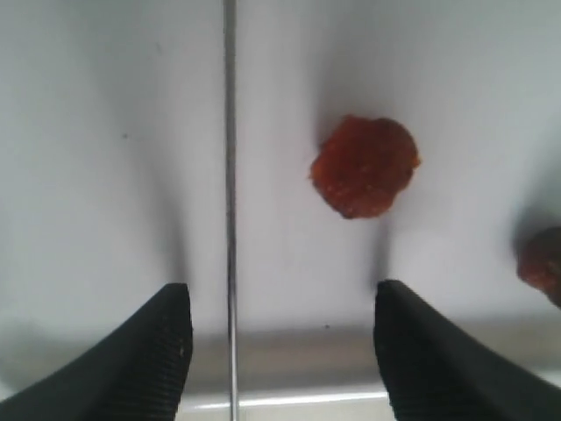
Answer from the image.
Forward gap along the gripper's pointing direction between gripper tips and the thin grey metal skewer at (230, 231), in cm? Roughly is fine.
The thin grey metal skewer at (230, 231): 1 centimetre.
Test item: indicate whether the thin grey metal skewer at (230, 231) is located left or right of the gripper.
Looks like left.
